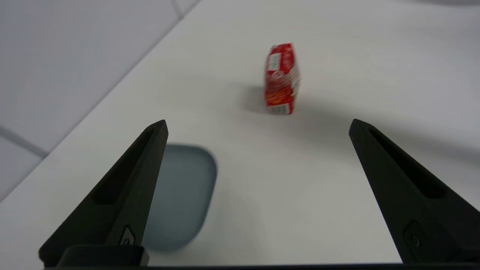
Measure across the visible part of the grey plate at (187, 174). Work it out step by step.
Actual span ≈ 13.8 cm
Opposite edges: (169, 250), (194, 146)
Apparent span = √((194 - 169)² + (250 - 146)²) = 107 px
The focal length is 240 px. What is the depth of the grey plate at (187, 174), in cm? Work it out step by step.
Depth = focal length × actual span / apparent span = 240 × 13.8 / 107 = 31.0 cm
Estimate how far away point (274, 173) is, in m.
0.301
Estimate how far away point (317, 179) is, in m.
0.284
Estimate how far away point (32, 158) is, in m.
0.396
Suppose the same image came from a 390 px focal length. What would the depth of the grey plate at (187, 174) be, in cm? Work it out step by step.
Depth = focal length × actual span / apparent span = 390 × 13.8 / 107 = 50.3 cm
